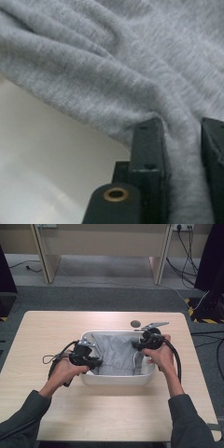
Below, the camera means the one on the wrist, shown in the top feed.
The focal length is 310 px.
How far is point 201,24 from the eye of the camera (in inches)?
6.41

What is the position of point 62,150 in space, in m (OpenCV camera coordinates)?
(-0.029, 0.023, 0.190)

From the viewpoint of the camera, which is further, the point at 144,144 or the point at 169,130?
the point at 169,130

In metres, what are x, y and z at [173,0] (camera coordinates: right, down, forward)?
(0.033, -0.059, 0.164)

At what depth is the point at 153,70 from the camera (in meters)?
0.129

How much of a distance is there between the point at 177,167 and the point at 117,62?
0.050m

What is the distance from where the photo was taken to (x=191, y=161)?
0.095 metres

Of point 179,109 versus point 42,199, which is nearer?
point 179,109

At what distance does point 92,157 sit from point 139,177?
117 millimetres

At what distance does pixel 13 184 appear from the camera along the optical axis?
0.590ft

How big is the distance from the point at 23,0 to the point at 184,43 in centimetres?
7.5

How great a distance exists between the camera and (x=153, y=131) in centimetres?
9.7

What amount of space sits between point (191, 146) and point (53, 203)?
10.2 cm

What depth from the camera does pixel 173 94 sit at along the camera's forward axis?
4.83 inches

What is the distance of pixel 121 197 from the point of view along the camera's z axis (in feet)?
0.224

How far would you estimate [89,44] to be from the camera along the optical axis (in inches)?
4.77

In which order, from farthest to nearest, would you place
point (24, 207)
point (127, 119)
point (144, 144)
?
point (24, 207) → point (127, 119) → point (144, 144)

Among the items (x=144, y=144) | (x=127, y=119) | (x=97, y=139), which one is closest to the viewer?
(x=144, y=144)

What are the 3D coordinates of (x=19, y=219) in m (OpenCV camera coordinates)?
(-0.049, 0.057, 0.172)

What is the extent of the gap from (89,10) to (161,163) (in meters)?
0.083

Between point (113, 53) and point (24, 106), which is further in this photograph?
point (24, 106)

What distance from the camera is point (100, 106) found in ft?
0.378

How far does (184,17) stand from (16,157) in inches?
4.83
